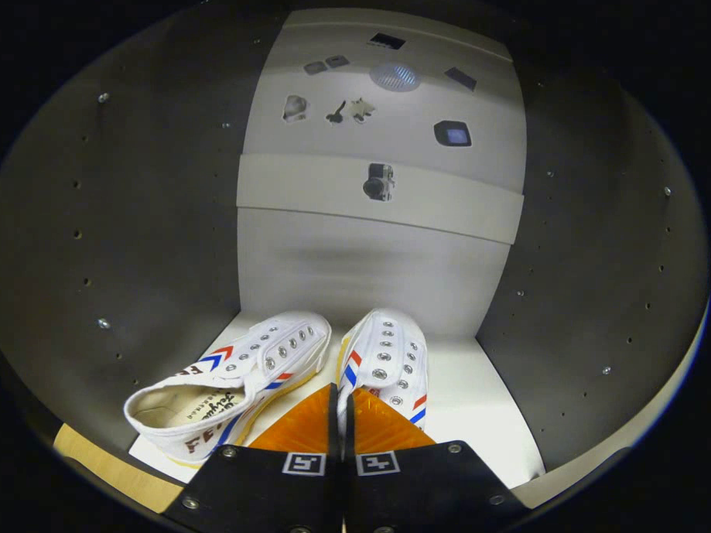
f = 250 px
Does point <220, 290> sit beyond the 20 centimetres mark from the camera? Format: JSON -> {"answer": true}
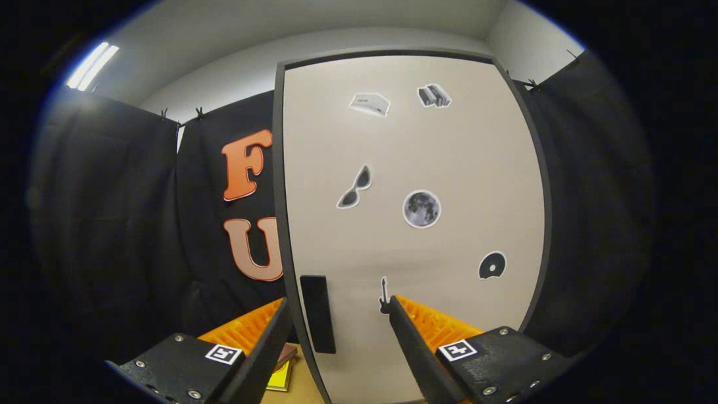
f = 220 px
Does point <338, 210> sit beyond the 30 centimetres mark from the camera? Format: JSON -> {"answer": false}
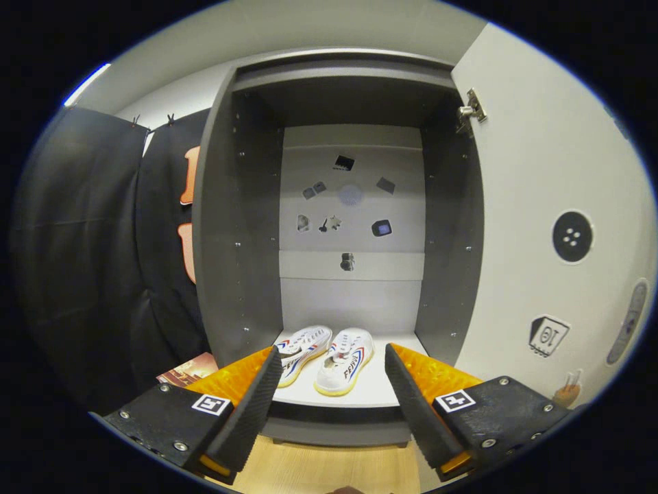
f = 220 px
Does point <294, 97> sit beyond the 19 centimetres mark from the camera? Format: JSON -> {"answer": true}
